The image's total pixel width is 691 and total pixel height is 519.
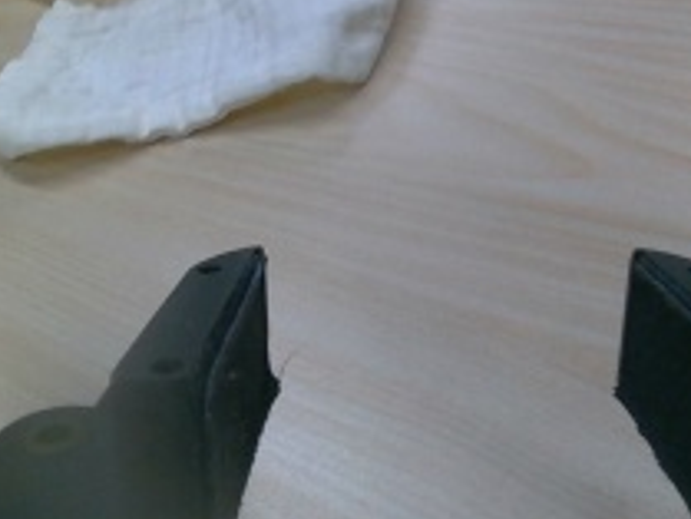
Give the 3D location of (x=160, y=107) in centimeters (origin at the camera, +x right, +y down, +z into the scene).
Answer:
(-5.8, -4.8, 22.9)

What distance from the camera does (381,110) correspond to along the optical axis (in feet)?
0.691

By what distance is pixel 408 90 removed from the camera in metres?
0.213

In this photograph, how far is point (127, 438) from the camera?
7.0 centimetres

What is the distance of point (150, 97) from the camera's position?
0.235 meters

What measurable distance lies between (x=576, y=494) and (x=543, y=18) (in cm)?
15.3

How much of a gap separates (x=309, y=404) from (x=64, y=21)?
0.198m

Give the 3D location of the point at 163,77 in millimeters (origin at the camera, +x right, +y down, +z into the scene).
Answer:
(-60, -60, 241)

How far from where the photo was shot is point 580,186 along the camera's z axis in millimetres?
176

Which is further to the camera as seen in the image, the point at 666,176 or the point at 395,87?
the point at 395,87

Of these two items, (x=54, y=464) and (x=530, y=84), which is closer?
(x=54, y=464)

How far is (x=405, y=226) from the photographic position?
18.0 cm

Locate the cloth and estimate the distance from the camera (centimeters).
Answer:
[216, 1], 26.1 centimeters

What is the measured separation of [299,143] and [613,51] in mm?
96

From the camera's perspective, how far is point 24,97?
0.763 feet

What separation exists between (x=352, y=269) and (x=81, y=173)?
3.82 inches

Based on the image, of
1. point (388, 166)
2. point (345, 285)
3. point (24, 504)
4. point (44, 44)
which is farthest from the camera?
point (44, 44)

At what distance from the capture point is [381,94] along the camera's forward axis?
215mm
